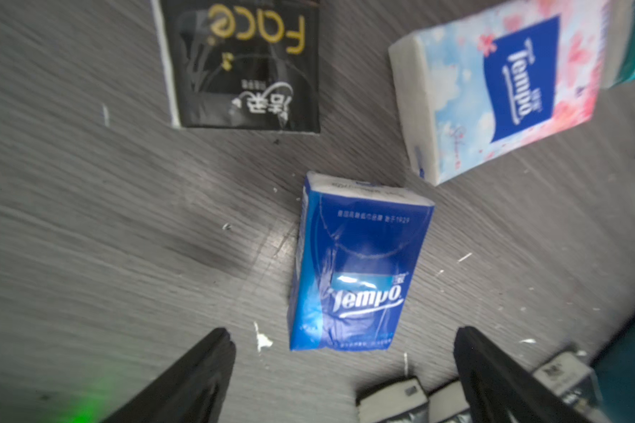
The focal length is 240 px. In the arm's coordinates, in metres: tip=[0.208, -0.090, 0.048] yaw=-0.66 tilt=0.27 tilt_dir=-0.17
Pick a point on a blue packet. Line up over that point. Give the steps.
Blue packet: pixel (357, 267)
Going straight down, the gripper lands at: (337, 337)
Error right in the image ≈ 0.008 m
Error up in the image ≈ 0.029 m
Image right, in the arm's axes = (cos(yaw), sin(yaw)) = (cos(-0.66), sin(-0.66)) = (0.790, -0.613)
Image up, in the arm's axes = (-sin(yaw), cos(yaw)) = (0.613, 0.790)
Move = error right × image right + error up × image up = 0.008 × (0.790, -0.613) + 0.029 × (0.613, 0.790) = (0.024, 0.018) m
Goal = tip + move = (0.208, -0.090) + (0.024, 0.018) = (0.232, -0.072) m
Distance to move = √(0.024² + 0.018²) = 0.030 m
Lined up to begin with (within 0.02 m)? 0.030 ≥ 0.02, so no
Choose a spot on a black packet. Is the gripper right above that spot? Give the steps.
Black packet: pixel (246, 63)
Going straight down, the gripper lands at: (337, 337)
Error right in the image ≈ -0.025 m
Error up in the image ≈ 0.094 m
Image right, in the arm's axes = (cos(yaw), sin(yaw)) = (cos(-0.66), sin(-0.66)) = (0.790, -0.613)
Image up, in the arm's axes = (-sin(yaw), cos(yaw)) = (0.613, 0.790)
Move = error right × image right + error up × image up = -0.025 × (0.790, -0.613) + 0.094 × (0.613, 0.790) = (0.038, 0.090) m
Goal = tip + move = (0.208, -0.090) + (0.038, 0.090) = (0.246, 0.000) m
Distance to move = √(0.038² + 0.090²) = 0.098 m
Lined up (within 0.02 m)? 0.098 ≥ 0.02, so no
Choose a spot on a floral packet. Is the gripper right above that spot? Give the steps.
Floral packet: pixel (502, 93)
Going straight down, the gripper lands at: (337, 337)
Error right in the image ≈ 0.061 m
Error up in the image ≈ 0.086 m
Image right, in the arm's axes = (cos(yaw), sin(yaw)) = (cos(-0.66), sin(-0.66)) = (0.790, -0.613)
Image up, in the arm's axes = (-sin(yaw), cos(yaw)) = (0.613, 0.790)
Move = error right × image right + error up × image up = 0.061 × (0.790, -0.613) + 0.086 × (0.613, 0.790) = (0.101, 0.031) m
Goal = tip + move = (0.208, -0.090) + (0.101, 0.031) = (0.309, -0.059) m
Distance to move = √(0.101² + 0.031²) = 0.106 m
Lined up (within 0.02 m)? 0.106 ≥ 0.02, so no
